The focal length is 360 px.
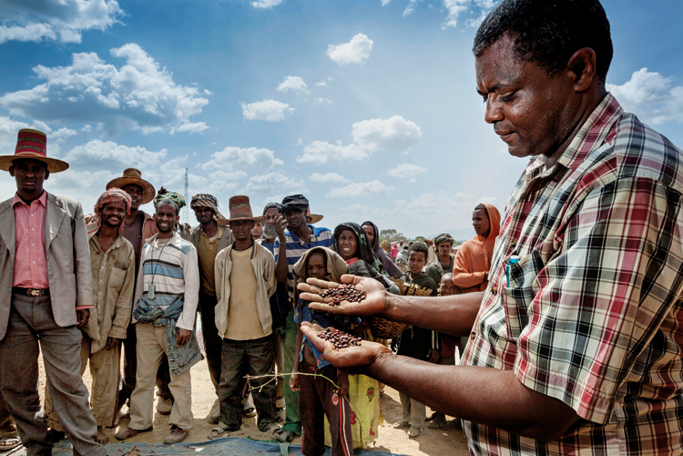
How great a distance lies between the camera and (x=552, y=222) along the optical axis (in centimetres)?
99

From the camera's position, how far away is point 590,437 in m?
0.97

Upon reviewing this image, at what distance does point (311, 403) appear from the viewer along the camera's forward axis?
3746mm

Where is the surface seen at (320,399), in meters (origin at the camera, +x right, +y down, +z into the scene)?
(-0.22, 1.78, 3.69)

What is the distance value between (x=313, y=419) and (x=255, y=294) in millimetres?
1688

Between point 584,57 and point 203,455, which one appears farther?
point 203,455

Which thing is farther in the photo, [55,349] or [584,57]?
[55,349]

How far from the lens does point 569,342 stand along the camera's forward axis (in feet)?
2.82

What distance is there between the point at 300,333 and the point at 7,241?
3.15 metres

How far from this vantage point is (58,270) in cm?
372

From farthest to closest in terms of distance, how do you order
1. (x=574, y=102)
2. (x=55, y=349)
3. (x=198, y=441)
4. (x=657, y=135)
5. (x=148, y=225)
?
1. (x=148, y=225)
2. (x=198, y=441)
3. (x=55, y=349)
4. (x=574, y=102)
5. (x=657, y=135)

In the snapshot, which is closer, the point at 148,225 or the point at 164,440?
the point at 164,440

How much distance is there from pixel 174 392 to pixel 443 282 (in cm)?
385

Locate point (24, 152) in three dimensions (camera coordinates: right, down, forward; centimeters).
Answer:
(-339, -80, 380)

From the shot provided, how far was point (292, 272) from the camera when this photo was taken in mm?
4434

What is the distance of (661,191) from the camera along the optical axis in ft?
2.62

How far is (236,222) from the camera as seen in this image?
15.7 feet

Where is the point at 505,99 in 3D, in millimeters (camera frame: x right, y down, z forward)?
(535, -417, 1160)

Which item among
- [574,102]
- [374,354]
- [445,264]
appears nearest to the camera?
[574,102]

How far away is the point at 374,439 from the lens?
400 cm

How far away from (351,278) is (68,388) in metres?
3.58

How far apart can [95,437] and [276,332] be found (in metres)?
2.26

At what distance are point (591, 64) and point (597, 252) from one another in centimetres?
59
